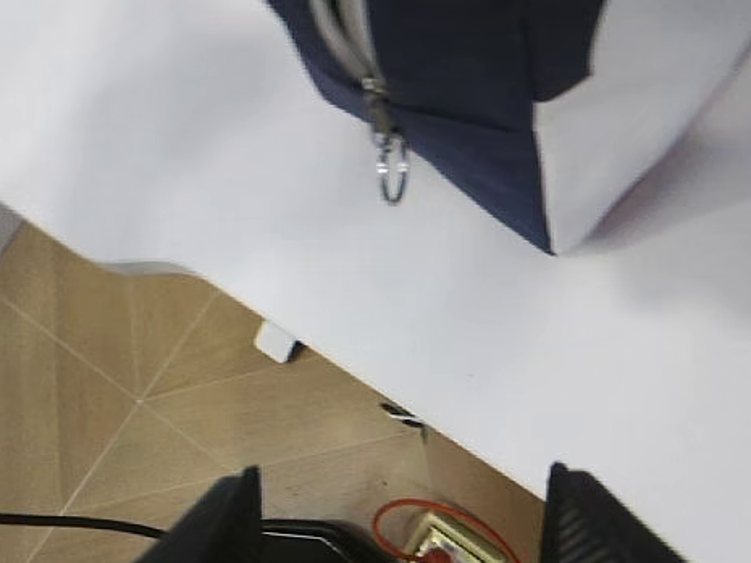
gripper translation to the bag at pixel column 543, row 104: 0.05 m right; 0.04 m up; 0.15 m forward
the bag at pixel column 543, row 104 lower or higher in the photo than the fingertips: higher
